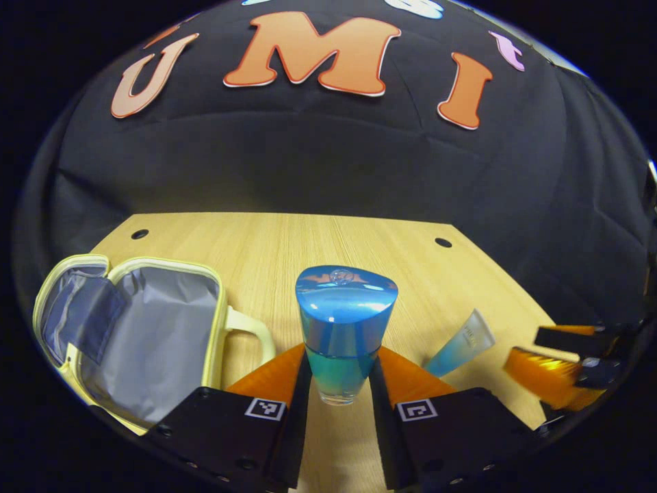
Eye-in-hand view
How far is pixel (306, 305) from where the picture was taken?
1: 8.5 cm 2: 3.9 cm 3: 1.8 cm 4: 18.5 cm
1: 8.5 cm

Work out how far pixel (327, 239) is from the camera's viewpoint.
1: 51.1 cm 2: 28.7 cm 3: 90.8 cm 4: 16.1 cm
1: 51.1 cm

What's the depth to pixel (386, 387)?
1: 8.4 cm 2: 5.6 cm
1: 8.4 cm

Please compare pixel (458, 172) and pixel (350, 324) and say which is nearer to the camera.
1: pixel (350, 324) 2: pixel (458, 172)
1: pixel (350, 324)

